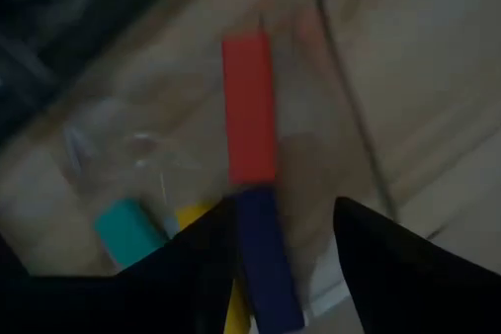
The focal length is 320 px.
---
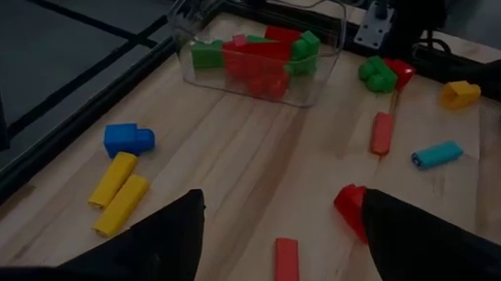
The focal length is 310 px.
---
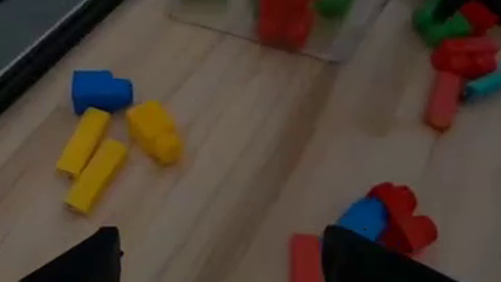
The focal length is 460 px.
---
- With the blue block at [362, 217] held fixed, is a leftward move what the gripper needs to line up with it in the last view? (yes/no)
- No.
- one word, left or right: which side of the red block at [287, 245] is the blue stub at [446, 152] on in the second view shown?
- Right.
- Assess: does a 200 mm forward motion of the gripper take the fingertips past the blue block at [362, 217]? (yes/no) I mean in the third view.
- No.
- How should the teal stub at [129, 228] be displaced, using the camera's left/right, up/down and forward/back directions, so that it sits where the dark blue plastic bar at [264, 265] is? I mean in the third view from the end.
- 74 mm to the right / 16 mm down / 11 mm back.
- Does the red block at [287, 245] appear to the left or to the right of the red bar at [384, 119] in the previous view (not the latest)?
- Left.
